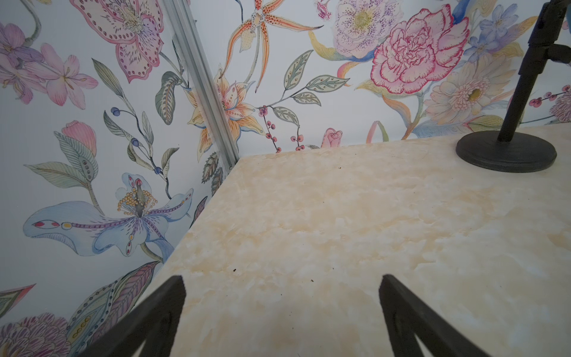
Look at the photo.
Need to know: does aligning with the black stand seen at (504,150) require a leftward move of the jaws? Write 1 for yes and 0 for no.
0
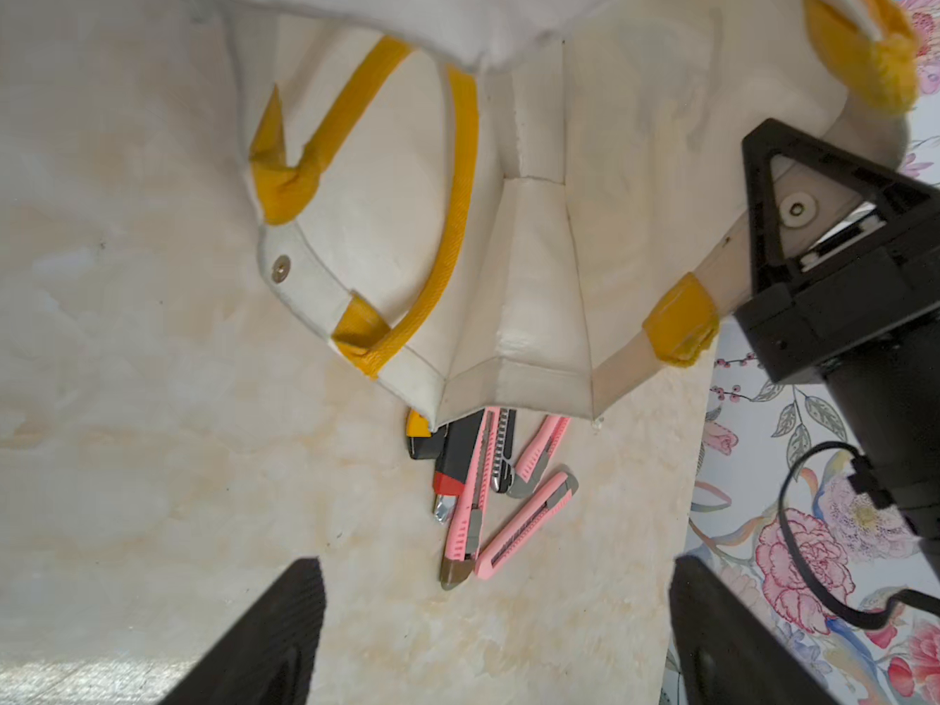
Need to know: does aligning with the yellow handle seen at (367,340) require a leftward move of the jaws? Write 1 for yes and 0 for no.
1
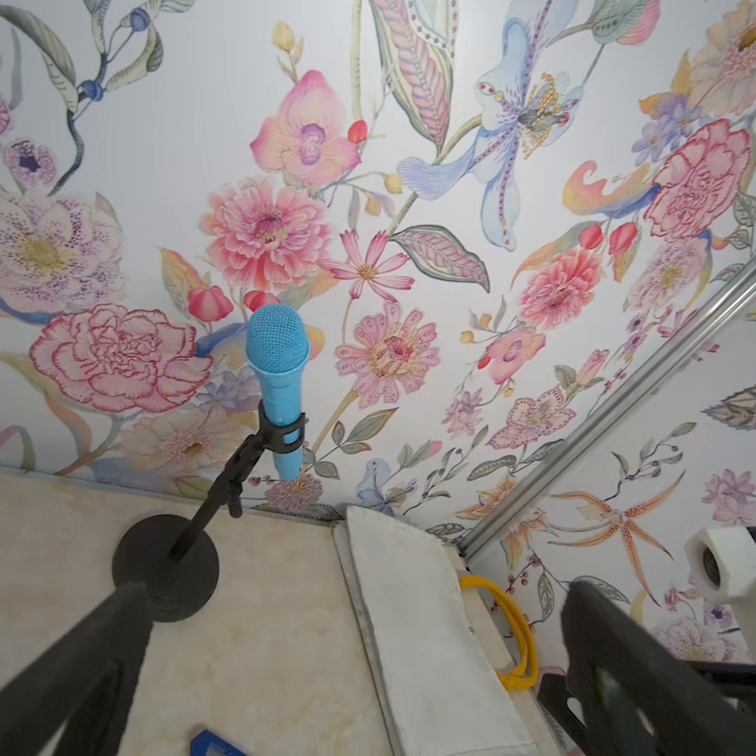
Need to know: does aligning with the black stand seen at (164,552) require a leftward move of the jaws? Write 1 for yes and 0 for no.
1
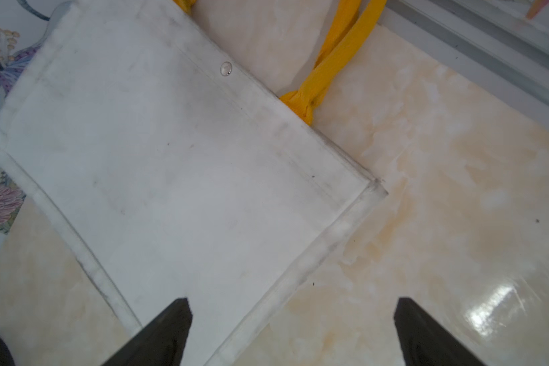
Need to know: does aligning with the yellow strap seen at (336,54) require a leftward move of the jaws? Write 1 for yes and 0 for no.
0
